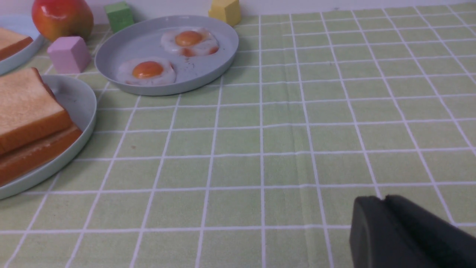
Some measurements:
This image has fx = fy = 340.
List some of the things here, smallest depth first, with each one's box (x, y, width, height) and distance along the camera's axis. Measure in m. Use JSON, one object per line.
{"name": "toast bread slice", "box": [0, 124, 82, 63], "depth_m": 0.308}
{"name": "toast bread slice", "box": [0, 68, 73, 88], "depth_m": 0.320}
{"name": "gray plate", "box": [0, 75, 97, 125], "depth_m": 0.400}
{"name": "fried egg", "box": [117, 57, 59, 29], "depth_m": 0.423}
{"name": "pink block", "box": [47, 36, 45, 38], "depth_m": 0.432}
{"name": "red apple", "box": [32, 0, 62, 42], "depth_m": 0.459}
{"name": "fried egg", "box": [161, 27, 58, 30], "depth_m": 0.473}
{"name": "toast bread slice", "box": [0, 28, 33, 33], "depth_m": 0.486}
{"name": "gray plate", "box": [95, 16, 144, 80], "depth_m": 0.497}
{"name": "green block", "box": [104, 1, 30, 32], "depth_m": 0.514}
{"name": "gray plate", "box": [0, 15, 45, 60], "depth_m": 0.549}

